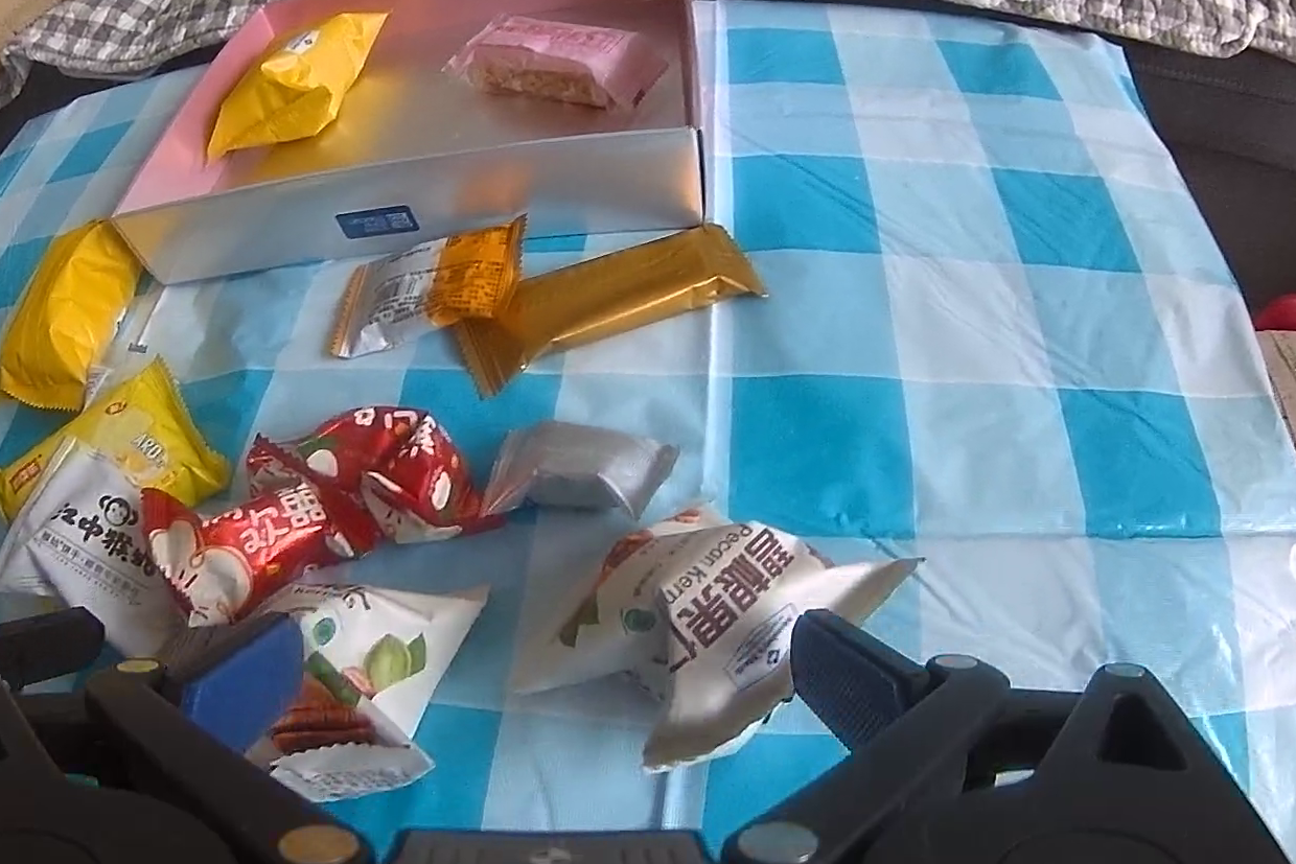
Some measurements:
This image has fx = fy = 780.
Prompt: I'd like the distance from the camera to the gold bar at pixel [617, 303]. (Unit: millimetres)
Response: 253 mm

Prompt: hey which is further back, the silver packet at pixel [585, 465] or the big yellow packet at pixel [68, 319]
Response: the big yellow packet

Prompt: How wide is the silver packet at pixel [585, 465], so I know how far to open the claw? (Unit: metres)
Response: 0.024 m

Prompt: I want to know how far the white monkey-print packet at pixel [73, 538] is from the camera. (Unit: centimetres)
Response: 21.4 cm

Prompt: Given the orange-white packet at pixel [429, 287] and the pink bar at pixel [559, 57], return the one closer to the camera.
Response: the orange-white packet

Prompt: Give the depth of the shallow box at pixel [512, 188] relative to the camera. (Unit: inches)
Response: 10.7 in

